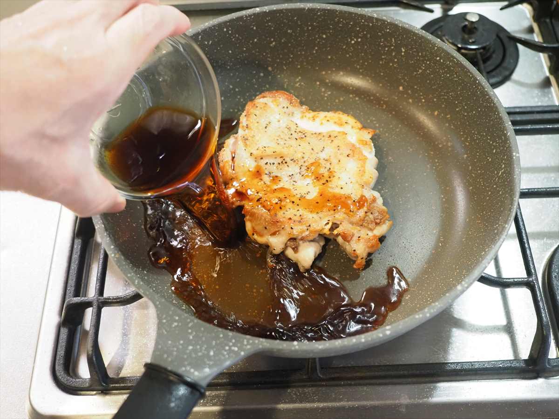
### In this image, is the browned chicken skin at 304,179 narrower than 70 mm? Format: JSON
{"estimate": false}

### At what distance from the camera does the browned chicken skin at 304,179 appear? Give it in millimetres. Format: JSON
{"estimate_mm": 420}

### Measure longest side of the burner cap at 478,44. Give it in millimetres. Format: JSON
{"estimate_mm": 58}

